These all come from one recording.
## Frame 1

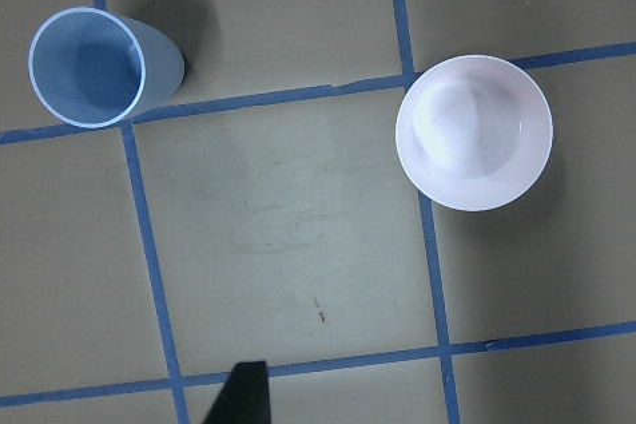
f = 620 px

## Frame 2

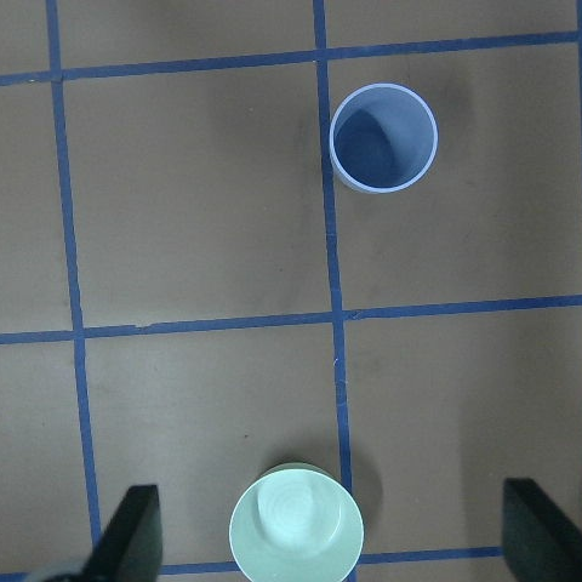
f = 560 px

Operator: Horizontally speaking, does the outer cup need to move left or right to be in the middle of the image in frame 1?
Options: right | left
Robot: right
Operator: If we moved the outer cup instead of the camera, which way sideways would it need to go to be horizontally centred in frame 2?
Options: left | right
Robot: left
